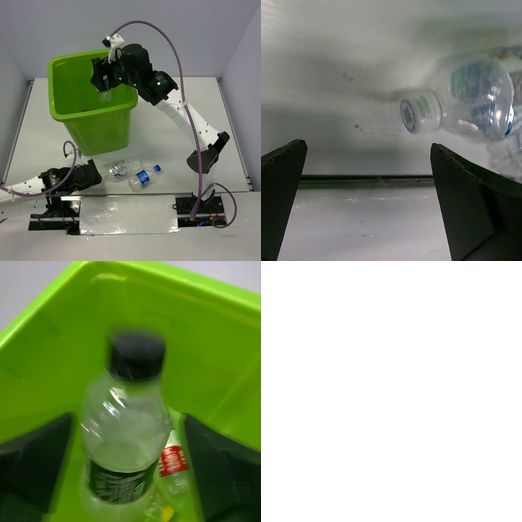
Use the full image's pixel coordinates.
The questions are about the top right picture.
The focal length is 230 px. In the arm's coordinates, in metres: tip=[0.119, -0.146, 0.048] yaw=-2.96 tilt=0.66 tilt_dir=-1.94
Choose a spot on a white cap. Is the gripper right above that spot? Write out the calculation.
White cap: at (420, 111)
Where the gripper would land: (348, 125)
Error right in the picture: about 0.037 m
Error up in the picture: about 0.021 m
Picture right, in the arm's axes = (cos(yaw), sin(yaw)) = (cos(-2.96), sin(-2.96)) = (-0.984, -0.181)
Picture up, in the arm's axes = (-sin(yaw), cos(yaw)) = (0.181, -0.984)
Move = error right * picture right + error up * picture up = 0.037 * (-0.984, -0.181) + 0.021 * (0.181, -0.984) = (-0.033, -0.027) m
Goal = tip + move = (0.119, -0.146) + (-0.033, -0.027) = (0.086, -0.173) m
Distance to move = sqrt((-0.033)^2 + (-0.027)^2) = 0.043 m
Lined up (within 0.02 m)? 0.043 >= 0.02, so no
